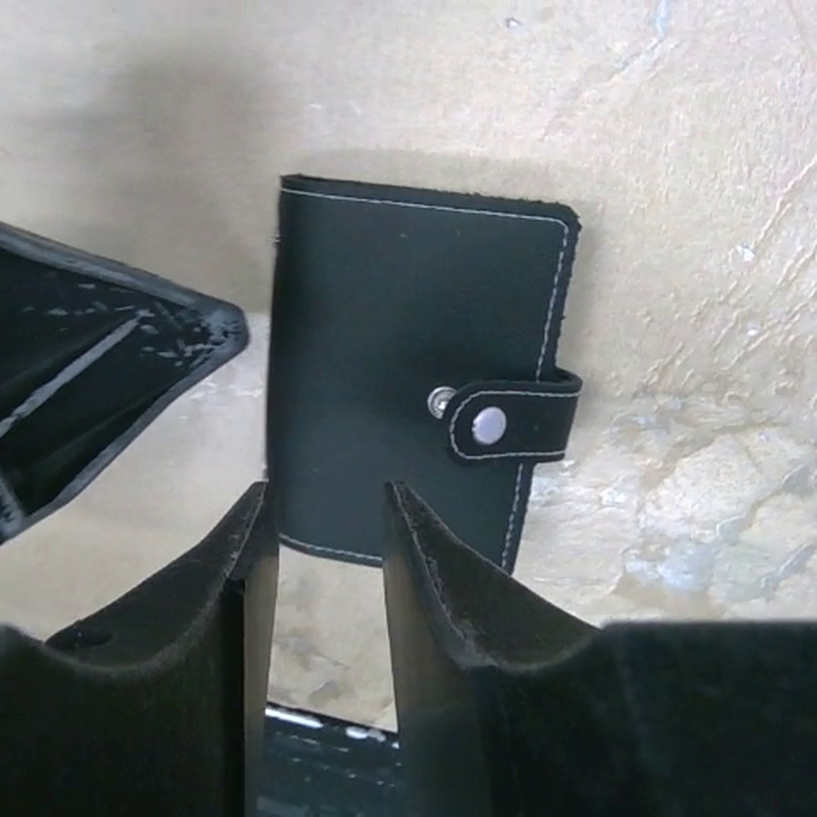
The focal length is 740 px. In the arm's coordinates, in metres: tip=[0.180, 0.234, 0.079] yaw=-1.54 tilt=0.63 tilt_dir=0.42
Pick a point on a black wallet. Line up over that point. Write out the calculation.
Black wallet: at (421, 395)
Going straight down, the gripper lands at: (384, 417)
Gap right in the image ≈ 0.009 m
Gap up in the image ≈ 0.007 m
Image right, in the arm's axes = (cos(yaw), sin(yaw)) = (cos(-1.54), sin(-1.54)) = (0.031, -1.000)
Image up, in the arm's axes = (-sin(yaw), cos(yaw)) = (1.000, 0.031)
Move = gap right · image right + gap up · image up = 0.009 · (0.031, -1.000) + 0.007 · (1.000, 0.031) = (0.007, -0.009) m
New position = tip + move = (0.180, 0.234) + (0.007, -0.009) = (0.187, 0.225) m
Distance to move = √(0.007² + (-0.009)²) = 0.011 m
Already lined up (within 0.02 m)? 0.011 < 0.02, so yes
